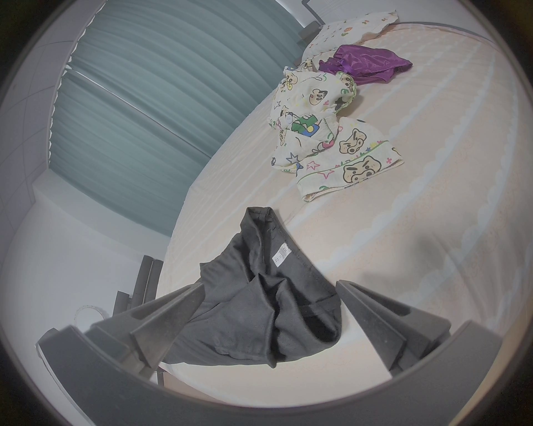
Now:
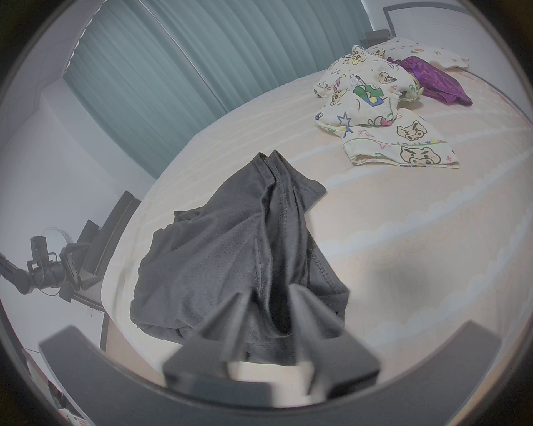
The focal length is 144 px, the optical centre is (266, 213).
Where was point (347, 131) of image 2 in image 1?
[298, 168]
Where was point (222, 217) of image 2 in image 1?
[229, 270]
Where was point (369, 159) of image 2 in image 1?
[317, 194]
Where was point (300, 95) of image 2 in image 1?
[261, 129]
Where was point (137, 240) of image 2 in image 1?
hidden
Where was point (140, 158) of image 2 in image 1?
[148, 222]
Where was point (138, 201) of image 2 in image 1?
[159, 262]
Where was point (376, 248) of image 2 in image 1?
[330, 271]
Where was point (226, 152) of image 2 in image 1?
[218, 207]
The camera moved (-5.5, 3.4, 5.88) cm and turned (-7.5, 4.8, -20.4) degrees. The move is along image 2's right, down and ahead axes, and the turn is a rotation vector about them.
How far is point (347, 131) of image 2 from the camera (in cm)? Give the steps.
Match in image 1: (298, 168)
Lens distortion: too large to triangulate
Depth ≈ 17.6 cm
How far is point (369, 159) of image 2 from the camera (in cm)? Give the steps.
Match in image 1: (317, 194)
Lens distortion: too large to triangulate
Depth ≈ 13.8 cm
